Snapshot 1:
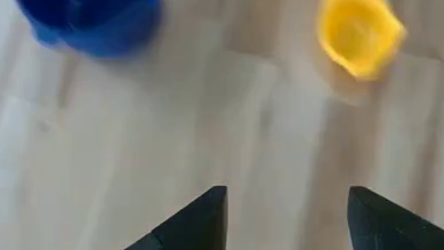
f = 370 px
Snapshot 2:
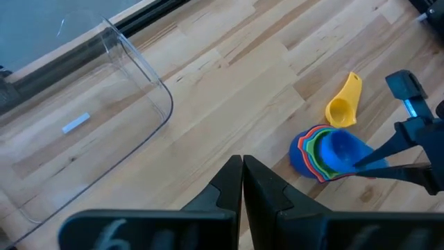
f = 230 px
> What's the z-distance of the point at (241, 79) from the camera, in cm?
About 39.5 centimeters from the camera.
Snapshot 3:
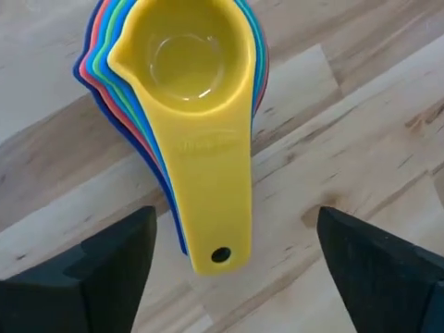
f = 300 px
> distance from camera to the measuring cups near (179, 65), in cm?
I'd estimate 12.9 centimeters.
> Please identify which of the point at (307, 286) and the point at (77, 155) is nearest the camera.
The closer one is the point at (77, 155).
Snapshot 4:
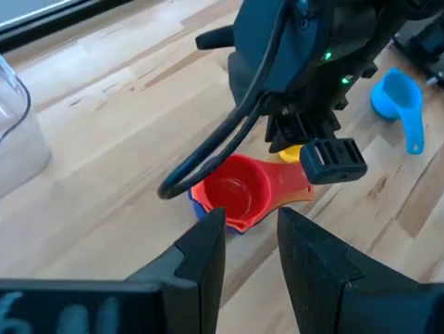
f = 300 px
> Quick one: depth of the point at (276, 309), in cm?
It's 33.4 centimeters away.
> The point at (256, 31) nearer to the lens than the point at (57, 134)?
yes
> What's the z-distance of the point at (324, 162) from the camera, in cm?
The camera is 24.5 centimeters from the point at (324, 162).
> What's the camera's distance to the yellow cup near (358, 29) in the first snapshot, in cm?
Estimated at 26.2 centimeters.
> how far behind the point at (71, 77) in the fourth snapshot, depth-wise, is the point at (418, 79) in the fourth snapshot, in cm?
Estimated 15.9 centimeters.
